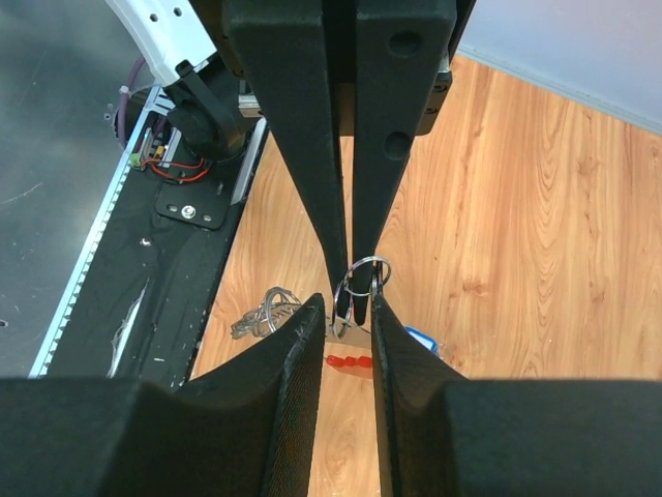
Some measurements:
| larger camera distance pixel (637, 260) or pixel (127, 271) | pixel (637, 260) |
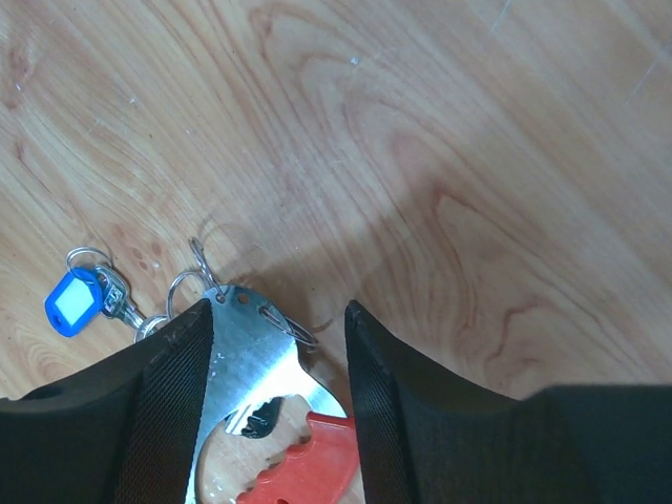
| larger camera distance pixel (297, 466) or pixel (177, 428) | pixel (297, 466) |
